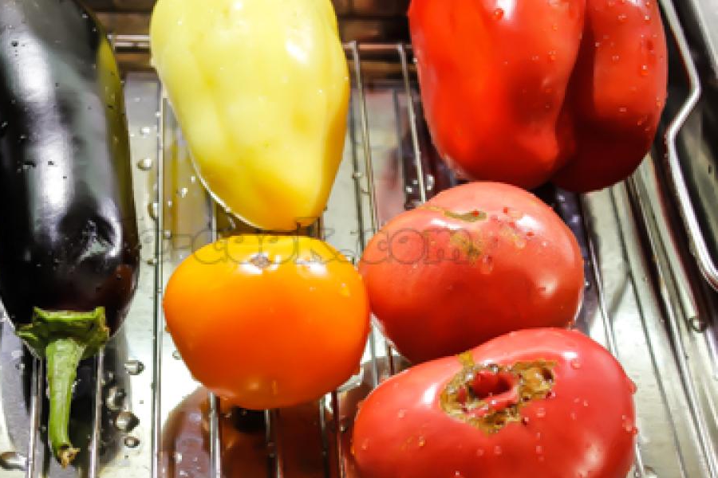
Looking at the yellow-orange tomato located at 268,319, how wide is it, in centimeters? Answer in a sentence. The true width of the yellow-orange tomato located at 268,319 is 7.8 centimeters.
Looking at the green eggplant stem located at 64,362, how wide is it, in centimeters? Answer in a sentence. The true width of the green eggplant stem located at 64,362 is 3.0 centimeters.
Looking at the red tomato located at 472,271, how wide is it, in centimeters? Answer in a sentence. The true width of the red tomato located at 472,271 is 8.1 centimeters.
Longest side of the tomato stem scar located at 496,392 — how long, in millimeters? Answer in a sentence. The longest side of the tomato stem scar located at 496,392 is approximately 41 millimeters.
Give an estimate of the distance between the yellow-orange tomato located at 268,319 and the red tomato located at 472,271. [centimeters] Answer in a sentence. distance from the yellow-orange tomato located at 268,319 to the red tomato located at 472,271 is roughly 7.9 centimeters
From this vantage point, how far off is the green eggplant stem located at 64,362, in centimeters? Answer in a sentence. From where the picture was taken, the green eggplant stem located at 64,362 is about 59.7 centimeters away.
